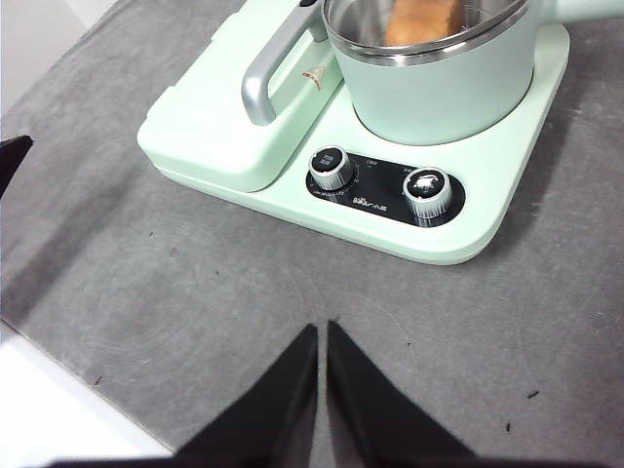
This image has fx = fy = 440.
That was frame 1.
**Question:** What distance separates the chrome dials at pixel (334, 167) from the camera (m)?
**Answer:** 0.352

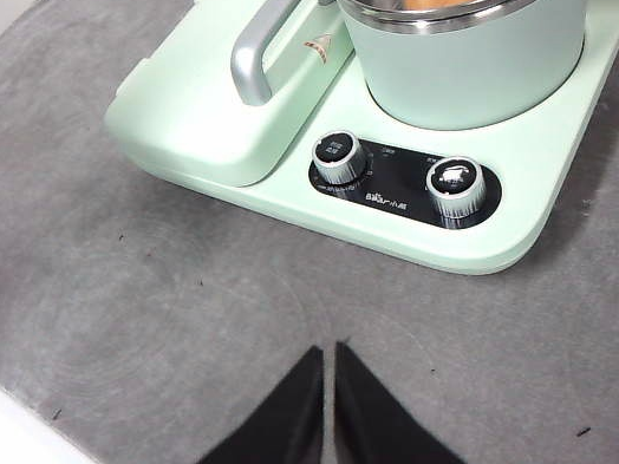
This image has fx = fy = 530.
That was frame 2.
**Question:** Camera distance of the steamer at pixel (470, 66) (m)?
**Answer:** 0.309

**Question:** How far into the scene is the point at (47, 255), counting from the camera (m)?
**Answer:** 0.515

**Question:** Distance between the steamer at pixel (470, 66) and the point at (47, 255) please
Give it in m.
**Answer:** 0.416

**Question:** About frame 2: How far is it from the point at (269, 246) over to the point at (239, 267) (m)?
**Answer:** 0.030

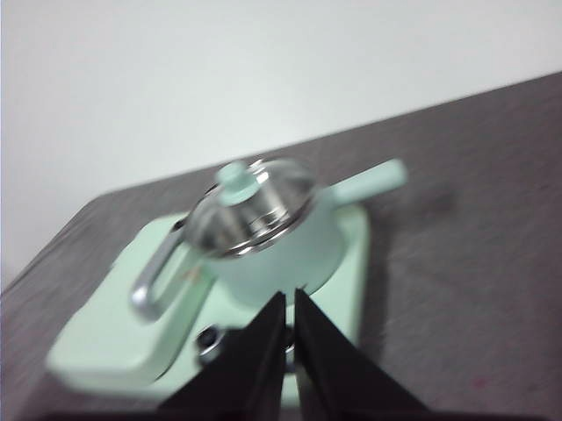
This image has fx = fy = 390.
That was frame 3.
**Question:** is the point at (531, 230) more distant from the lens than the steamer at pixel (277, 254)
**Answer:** yep

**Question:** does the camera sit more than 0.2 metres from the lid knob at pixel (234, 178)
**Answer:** yep

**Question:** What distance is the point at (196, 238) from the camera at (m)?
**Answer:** 0.422

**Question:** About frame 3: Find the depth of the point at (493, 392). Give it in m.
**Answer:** 0.322

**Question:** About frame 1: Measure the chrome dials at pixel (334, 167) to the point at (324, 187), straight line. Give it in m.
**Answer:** 0.019

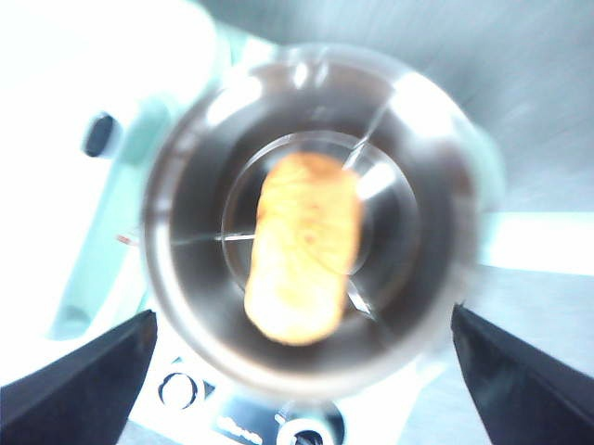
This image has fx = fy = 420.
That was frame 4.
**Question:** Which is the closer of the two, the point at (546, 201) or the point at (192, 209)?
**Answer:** point at (192, 209)

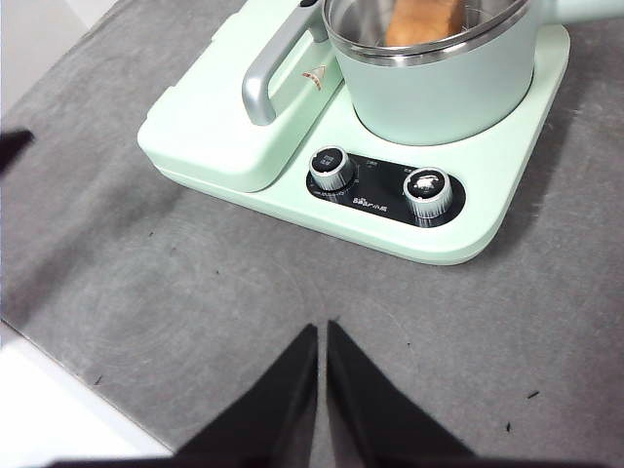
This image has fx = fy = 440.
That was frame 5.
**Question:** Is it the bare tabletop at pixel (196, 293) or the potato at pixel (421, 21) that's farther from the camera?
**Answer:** bare tabletop

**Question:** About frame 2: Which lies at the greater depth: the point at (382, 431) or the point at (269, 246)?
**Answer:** point at (269, 246)

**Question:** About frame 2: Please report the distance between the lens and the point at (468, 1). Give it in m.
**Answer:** 0.280

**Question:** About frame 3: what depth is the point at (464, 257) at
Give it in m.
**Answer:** 0.437

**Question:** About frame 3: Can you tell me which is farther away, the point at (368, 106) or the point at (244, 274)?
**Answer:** point at (368, 106)

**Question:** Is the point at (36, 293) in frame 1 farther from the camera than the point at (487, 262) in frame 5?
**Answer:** yep

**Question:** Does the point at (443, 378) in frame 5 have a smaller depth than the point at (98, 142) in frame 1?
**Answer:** yep

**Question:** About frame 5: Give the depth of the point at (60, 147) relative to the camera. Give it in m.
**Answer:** 0.645

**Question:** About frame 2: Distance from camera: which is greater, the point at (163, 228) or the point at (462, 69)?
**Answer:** point at (163, 228)

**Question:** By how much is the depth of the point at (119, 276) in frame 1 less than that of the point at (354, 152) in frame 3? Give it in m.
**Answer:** 0.243

